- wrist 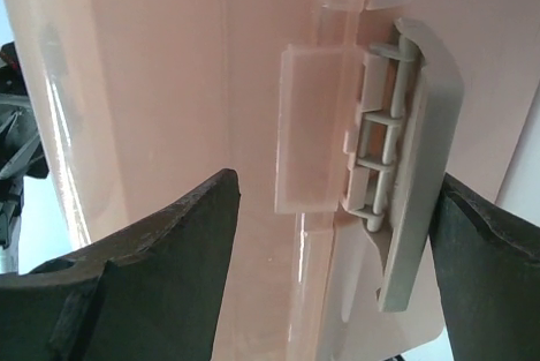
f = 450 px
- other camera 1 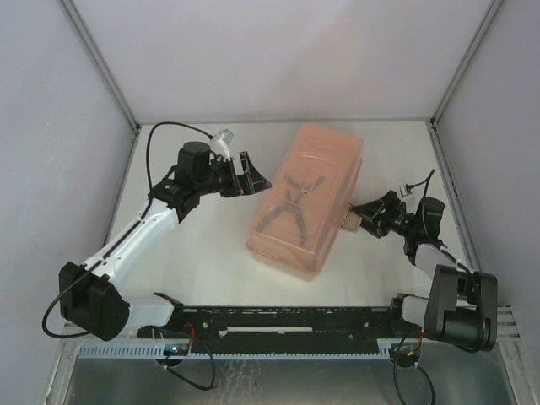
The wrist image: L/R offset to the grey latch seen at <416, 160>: right 1 inch
